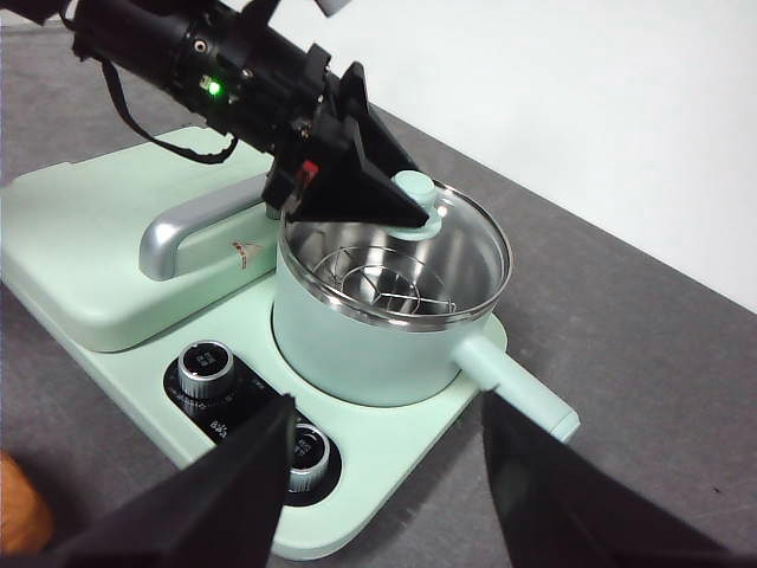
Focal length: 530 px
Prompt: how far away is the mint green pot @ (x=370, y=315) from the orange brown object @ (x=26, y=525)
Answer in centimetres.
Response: about 21.3 centimeters

